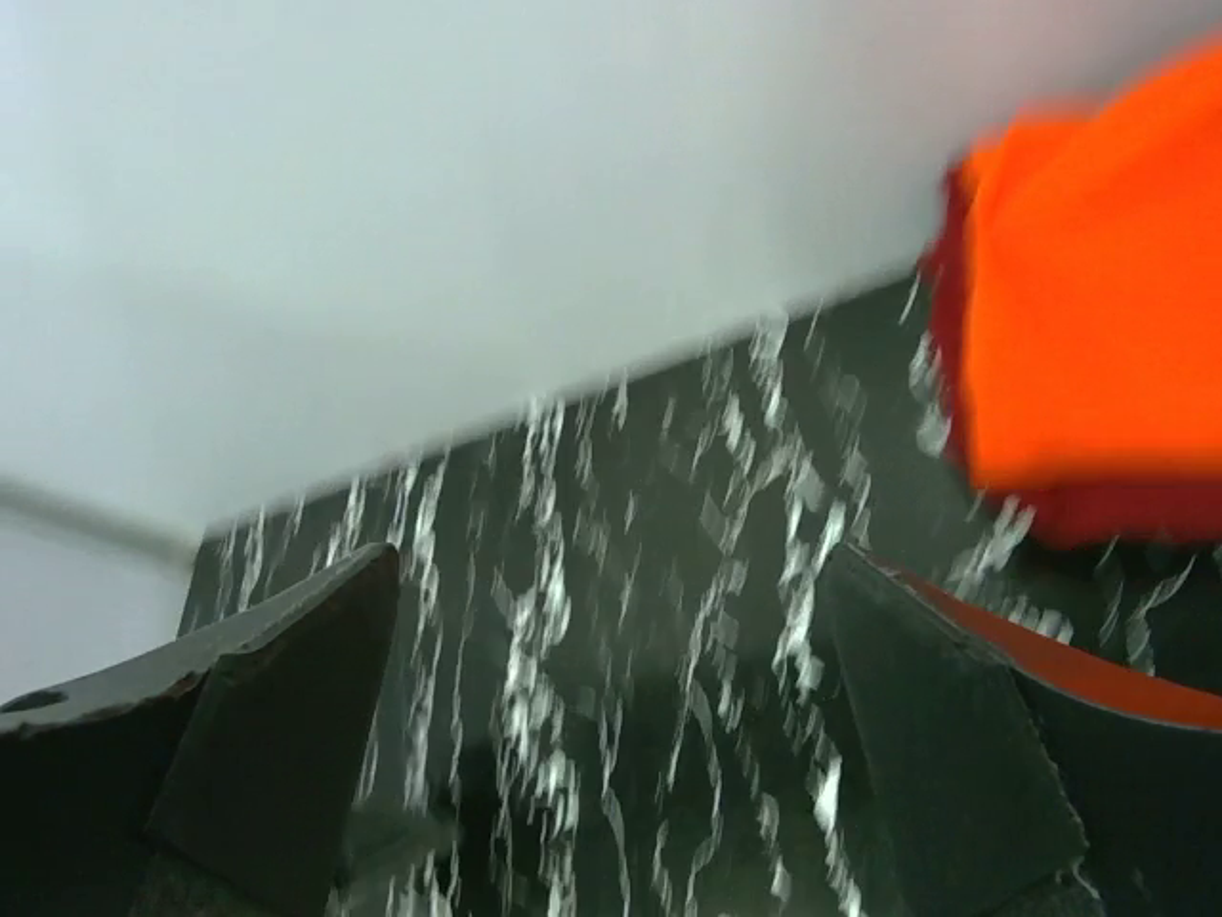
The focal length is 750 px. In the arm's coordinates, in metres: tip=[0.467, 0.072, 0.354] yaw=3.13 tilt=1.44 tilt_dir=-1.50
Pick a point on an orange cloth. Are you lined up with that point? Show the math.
Orange cloth: pixel (1093, 335)
Where the gripper would land, going straight down: (942, 787)
Gap right in the picture ~ 0.129 m
Gap up in the picture ~ 0.177 m
Picture right, in the arm's axes = (cos(yaw), sin(yaw)) = (cos(3.13), sin(3.13)) = (-1.000, 0.012)
Picture up, in the arm's axes = (-sin(yaw), cos(yaw)) = (-0.012, -1.000)
Move = gap right * picture right + gap up * picture up = 0.129 * (-1.000, 0.012) + 0.177 * (-0.012, -1.000) = (-0.131, -0.175) m
Target = tip + move = (0.467, 0.072) + (-0.131, -0.175) = (0.336, -0.103) m
Distance to move = sqrt((-0.131)**2 + (-0.175)**2) = 0.219 m
Lined up (within 0.02 m)? 0.219 >= 0.02, so no
